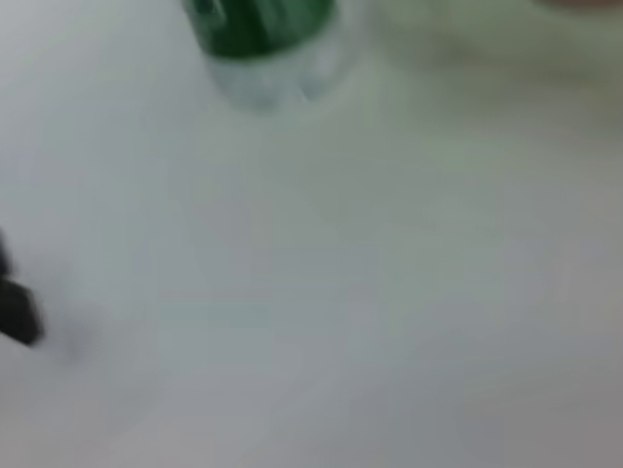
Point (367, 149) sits 407 millimetres from the camera.
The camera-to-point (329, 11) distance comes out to 421 millimetres.
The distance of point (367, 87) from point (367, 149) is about 37 millimetres.
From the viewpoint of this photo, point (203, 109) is 454 millimetres away.
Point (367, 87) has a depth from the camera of 433 millimetres.
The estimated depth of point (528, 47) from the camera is 390 millimetres.
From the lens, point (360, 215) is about 384 millimetres away.
